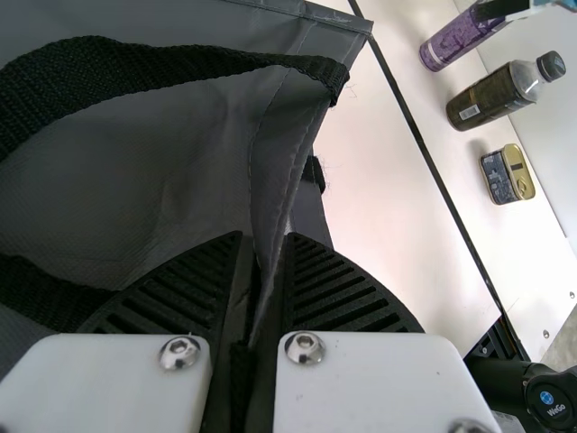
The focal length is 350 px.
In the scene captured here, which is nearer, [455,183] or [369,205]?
[369,205]

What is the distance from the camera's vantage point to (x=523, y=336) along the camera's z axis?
0.575m

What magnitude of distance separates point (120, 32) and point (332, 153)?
28.2 centimetres

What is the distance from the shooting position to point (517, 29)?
0.667 m

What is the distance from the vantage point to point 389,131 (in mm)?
527

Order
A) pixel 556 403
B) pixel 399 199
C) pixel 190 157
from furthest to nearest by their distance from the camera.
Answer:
pixel 399 199 > pixel 556 403 > pixel 190 157

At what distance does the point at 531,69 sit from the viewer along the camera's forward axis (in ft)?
1.650

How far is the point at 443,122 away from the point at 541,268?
1.096 ft

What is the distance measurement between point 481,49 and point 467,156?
280 mm

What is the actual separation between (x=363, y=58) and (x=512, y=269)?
437 mm

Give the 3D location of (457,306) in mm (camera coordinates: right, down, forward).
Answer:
(247, 139, 511)

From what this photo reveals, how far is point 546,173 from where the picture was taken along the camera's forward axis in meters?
0.715

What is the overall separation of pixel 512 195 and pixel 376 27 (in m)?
0.363

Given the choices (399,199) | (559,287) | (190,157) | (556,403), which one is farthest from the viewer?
(559,287)

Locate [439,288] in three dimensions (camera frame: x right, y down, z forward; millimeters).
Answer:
(216, 110, 501)

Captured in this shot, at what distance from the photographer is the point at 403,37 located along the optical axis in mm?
607

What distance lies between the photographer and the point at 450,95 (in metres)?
0.633

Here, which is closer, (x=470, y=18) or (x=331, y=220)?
(x=331, y=220)

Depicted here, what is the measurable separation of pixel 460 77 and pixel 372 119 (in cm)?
27.7

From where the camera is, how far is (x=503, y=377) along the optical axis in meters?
0.426

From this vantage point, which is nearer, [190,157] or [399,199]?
[190,157]

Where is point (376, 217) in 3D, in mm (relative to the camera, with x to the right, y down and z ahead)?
(118, 9, 475)

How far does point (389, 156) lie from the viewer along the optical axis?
515mm
